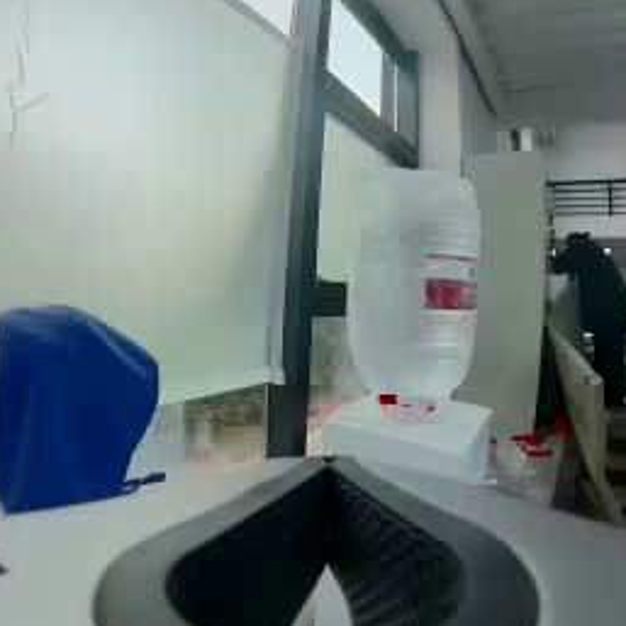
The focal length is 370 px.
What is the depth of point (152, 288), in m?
0.88
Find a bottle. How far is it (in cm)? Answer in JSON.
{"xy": [420, 220], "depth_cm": 62.3}
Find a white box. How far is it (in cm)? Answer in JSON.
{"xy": [446, 444], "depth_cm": 58.2}
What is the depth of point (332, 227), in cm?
160.0
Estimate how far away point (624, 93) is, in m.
2.28
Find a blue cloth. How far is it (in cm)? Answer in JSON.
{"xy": [74, 388], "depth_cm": 17.1}
